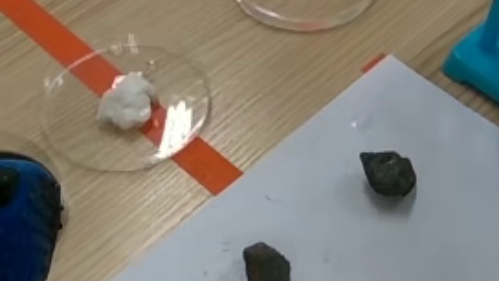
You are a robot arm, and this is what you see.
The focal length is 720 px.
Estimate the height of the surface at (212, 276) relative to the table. 0.0 inches
